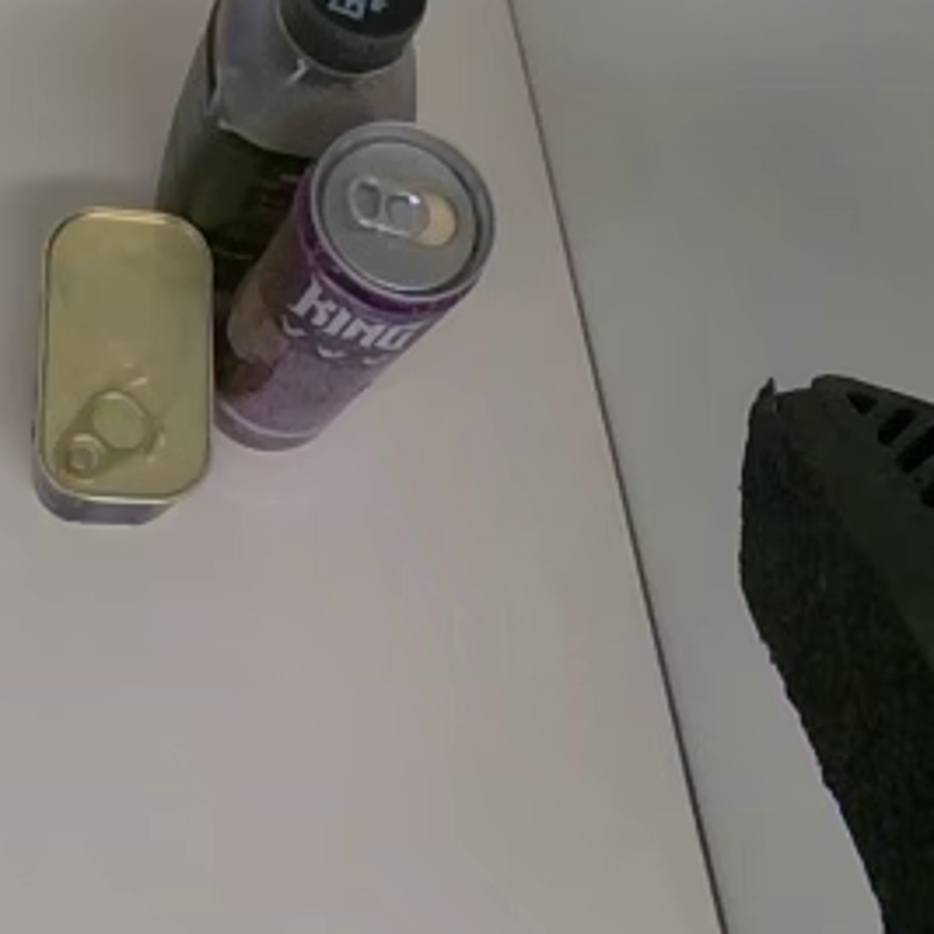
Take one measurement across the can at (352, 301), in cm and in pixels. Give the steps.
True size: about 5.0 cm
Endpoints: (282, 231), (403, 352)
Size in pixels = sqrt((403 - 282)^2 + (352 - 231)^2) = 171 px
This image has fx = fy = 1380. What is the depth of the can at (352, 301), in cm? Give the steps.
Depth = focal length * true size / size in pixels = 1380 * 5.0 / 171 = 40.4 cm
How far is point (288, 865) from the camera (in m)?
0.457
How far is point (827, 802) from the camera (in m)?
0.456
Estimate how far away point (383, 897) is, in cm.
46.3
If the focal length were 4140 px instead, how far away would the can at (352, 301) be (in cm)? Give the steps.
Depth = focal length * true size / size in pixels = 4140 * 5.0 / 171 = 121.1 cm
